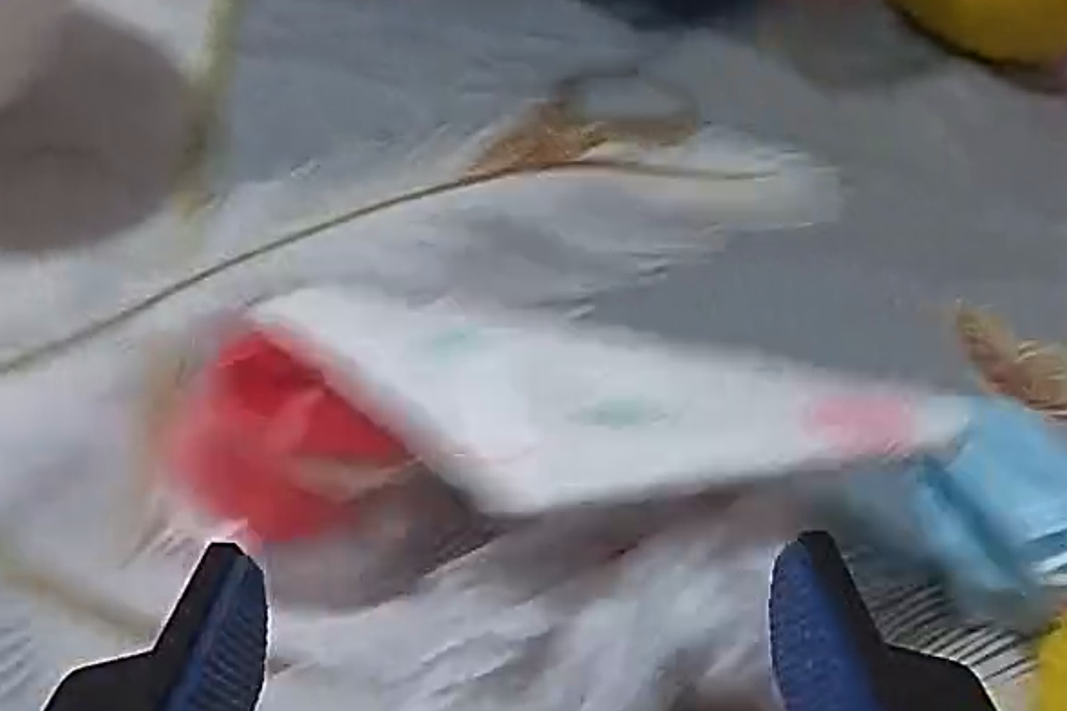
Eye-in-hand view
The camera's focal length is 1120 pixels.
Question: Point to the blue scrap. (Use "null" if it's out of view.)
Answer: (991,518)

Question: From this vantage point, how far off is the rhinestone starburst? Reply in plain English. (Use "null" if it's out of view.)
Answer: null

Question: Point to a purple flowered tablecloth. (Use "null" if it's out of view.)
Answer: null

